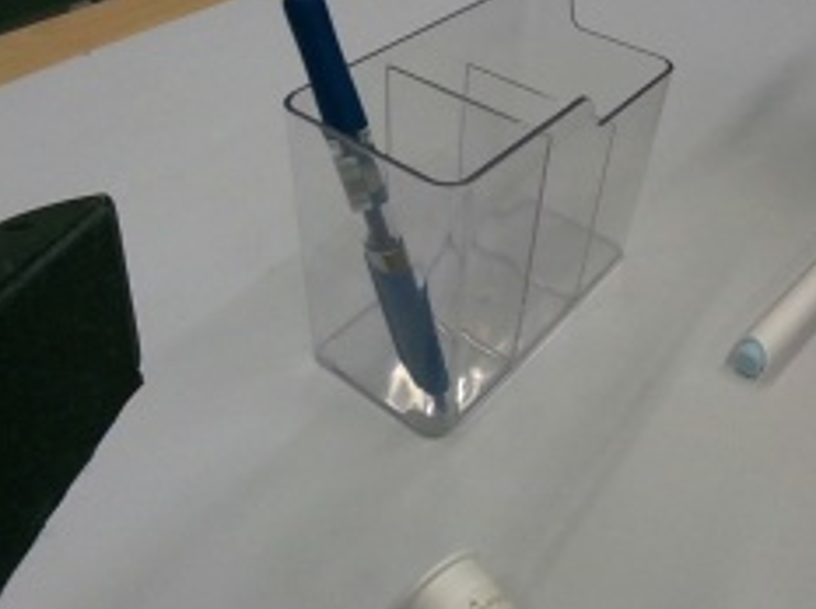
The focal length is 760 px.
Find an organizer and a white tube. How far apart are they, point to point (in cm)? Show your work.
Organizer: at (474, 208), depth ≈ 18.9 cm
White tube: at (775, 337), depth ≈ 27.5 cm
Difference across the image ≈ 11.9 cm
Depth difference = 27.5 − 18.9 = 8.6 cm
Distance = √(difference across the image² + depth difference²) = √(11.9² + 8.6²) = 14.7 cm
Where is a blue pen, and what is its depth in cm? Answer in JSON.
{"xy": [404, 295], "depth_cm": 21.3}
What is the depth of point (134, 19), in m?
0.51
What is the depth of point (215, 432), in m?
0.25
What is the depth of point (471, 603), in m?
0.18
